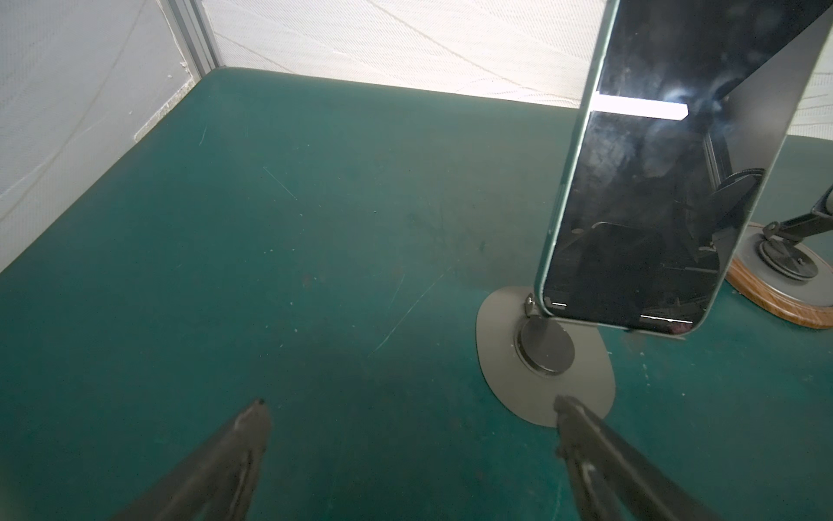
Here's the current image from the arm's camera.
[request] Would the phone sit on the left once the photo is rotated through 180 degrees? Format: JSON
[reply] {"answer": "yes"}
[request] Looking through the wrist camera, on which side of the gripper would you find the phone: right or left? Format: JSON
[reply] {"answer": "right"}
